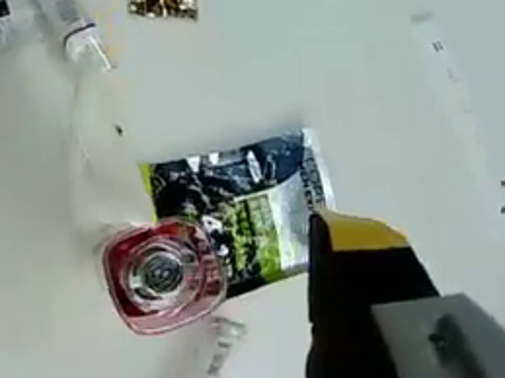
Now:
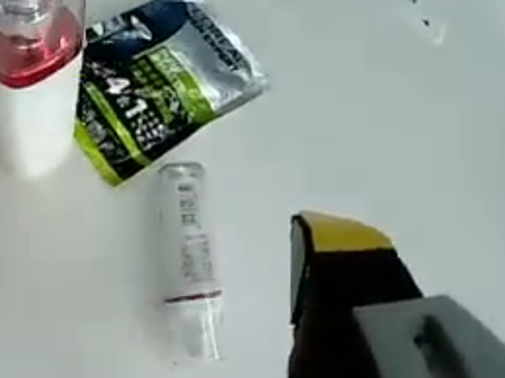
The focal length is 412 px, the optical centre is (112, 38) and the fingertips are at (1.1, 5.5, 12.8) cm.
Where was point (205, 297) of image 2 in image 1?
out of view
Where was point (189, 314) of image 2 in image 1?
out of view
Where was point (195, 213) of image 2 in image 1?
[221, 365]
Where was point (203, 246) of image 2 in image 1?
out of view
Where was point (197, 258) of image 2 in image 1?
out of view
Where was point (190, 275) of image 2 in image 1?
out of view
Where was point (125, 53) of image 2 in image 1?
[229, 193]
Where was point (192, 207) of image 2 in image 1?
[221, 361]
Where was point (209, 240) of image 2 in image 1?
out of view
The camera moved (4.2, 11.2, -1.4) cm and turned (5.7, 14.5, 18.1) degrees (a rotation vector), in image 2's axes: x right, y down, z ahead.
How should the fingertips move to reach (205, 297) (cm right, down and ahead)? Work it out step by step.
Match in image 1: out of view, so can't triangulate
Depth by eye ≈ 18.1 cm
Right of the camera ≈ 4.9 cm
Down from the camera ≈ 13.6 cm
Offset = (right, down, depth) − fingertips = (4.9, 13.6, 18.1) − (1.1, 5.5, 12.8) = (3.8, 8.1, 5.3) cm
Would the fingertips close on that exact spot? no
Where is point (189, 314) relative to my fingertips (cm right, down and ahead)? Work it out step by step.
Match in image 1: out of view, so can't triangulate
Depth by eye ≈ 17.7 cm
Right of the camera ≈ 4.0 cm
Down from the camera ≈ 14.4 cm
Offset = (right, down, depth) − fingertips = (4.0, 14.4, 17.7) − (1.1, 5.5, 12.8) = (2.9, 8.9, 4.9) cm
Would the fingertips close on that exact spot? no
